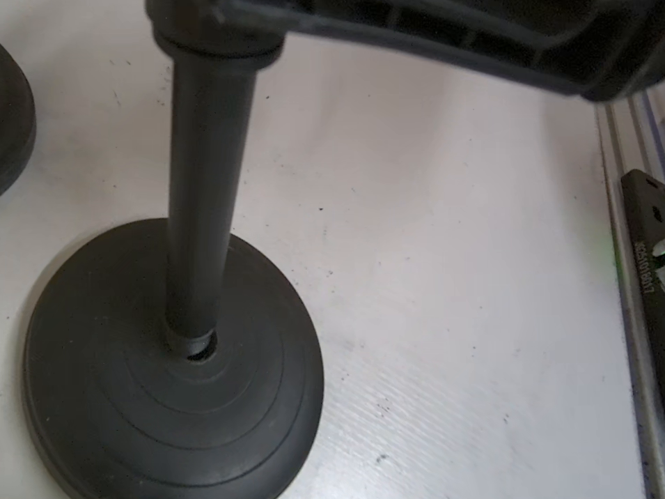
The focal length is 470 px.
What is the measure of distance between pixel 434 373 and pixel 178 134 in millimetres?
175

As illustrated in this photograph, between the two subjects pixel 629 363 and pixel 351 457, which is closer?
pixel 351 457

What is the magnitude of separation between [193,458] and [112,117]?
0.159 meters

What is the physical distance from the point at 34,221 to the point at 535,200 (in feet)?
1.021

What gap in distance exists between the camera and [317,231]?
0.244 meters

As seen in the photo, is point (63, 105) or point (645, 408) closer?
point (63, 105)

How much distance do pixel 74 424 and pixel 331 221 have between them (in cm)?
15.8

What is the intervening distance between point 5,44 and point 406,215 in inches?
9.06

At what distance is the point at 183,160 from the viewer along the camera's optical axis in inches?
3.91

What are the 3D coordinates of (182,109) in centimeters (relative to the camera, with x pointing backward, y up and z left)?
(-9.1, 2.7, 3.1)

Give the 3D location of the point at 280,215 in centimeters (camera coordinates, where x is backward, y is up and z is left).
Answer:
(-23.7, 1.6, 2.8)

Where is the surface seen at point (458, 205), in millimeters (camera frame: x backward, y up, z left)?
(-311, 24, -71)

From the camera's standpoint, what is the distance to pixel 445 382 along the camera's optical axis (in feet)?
0.764

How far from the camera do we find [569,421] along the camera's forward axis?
10.22 inches

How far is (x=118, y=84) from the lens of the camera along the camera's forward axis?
0.229 meters

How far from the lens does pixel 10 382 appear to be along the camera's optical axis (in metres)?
0.139

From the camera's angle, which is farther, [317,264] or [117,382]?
[317,264]

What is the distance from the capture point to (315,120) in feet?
0.950

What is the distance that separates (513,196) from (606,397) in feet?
0.407

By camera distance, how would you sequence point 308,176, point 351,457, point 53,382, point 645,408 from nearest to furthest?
1. point 53,382
2. point 351,457
3. point 308,176
4. point 645,408

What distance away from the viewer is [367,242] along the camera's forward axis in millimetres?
256

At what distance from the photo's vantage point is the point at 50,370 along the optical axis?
13.4cm

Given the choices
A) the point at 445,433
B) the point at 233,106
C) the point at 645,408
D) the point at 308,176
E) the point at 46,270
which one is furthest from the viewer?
the point at 645,408
